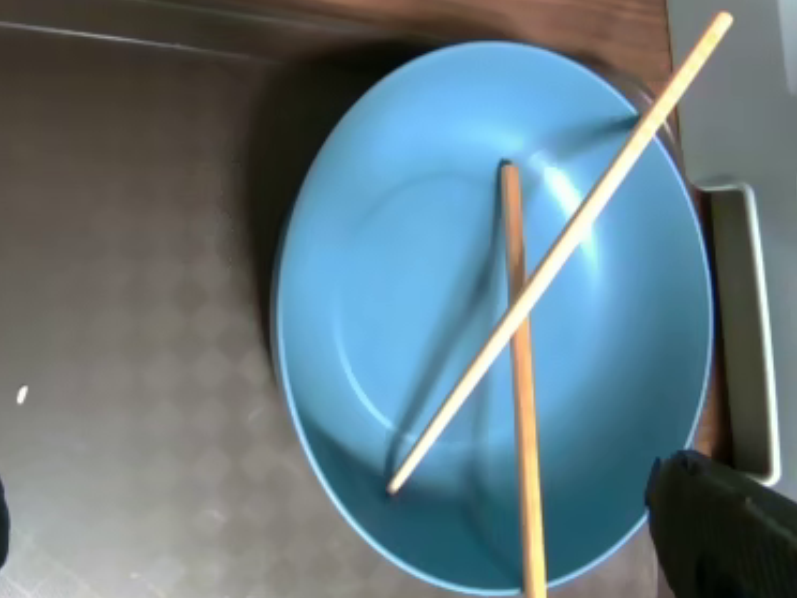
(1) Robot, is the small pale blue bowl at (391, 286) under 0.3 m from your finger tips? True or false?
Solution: true
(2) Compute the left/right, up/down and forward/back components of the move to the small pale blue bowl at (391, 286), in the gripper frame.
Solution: 0.028 m right, 0.069 m down, 0.180 m forward
